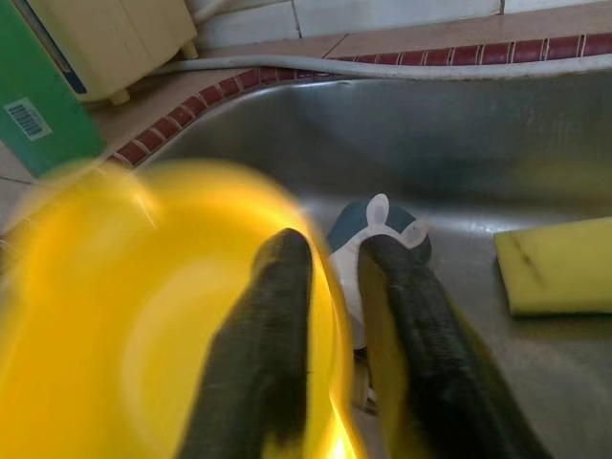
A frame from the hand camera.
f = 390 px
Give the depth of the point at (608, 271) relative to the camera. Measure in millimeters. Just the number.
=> 259
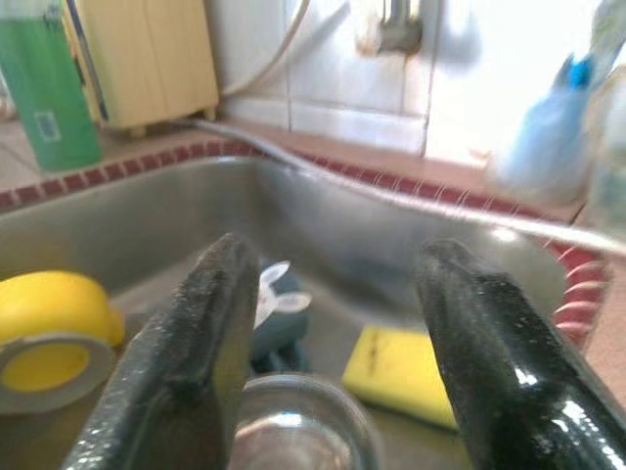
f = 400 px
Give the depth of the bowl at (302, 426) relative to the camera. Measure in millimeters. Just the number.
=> 315
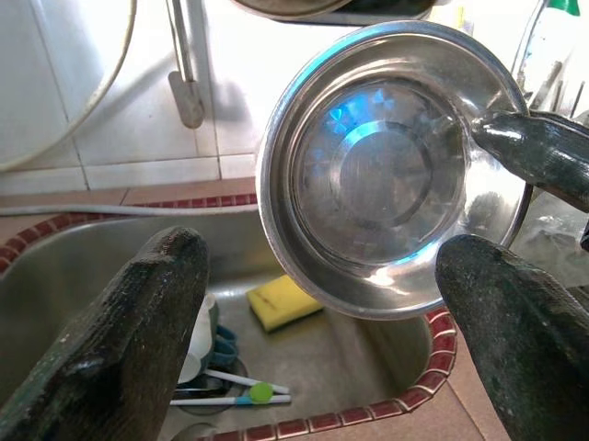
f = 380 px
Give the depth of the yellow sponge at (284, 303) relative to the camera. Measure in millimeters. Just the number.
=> 514
